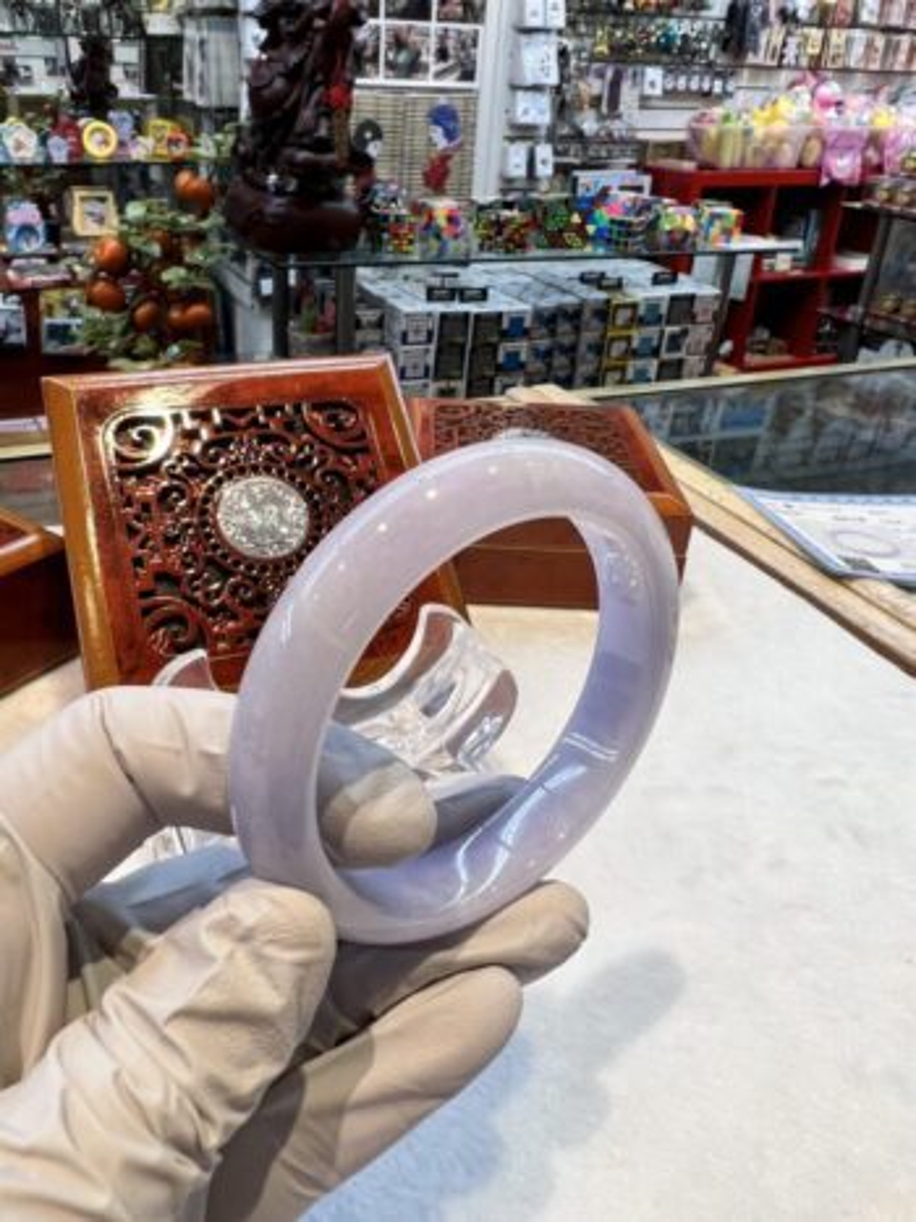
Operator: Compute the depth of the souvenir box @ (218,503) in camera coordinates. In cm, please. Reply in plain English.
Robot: Looks like 48.6 centimeters.
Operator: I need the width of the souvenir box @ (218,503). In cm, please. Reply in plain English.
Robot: That'd be about 11.5 centimeters.
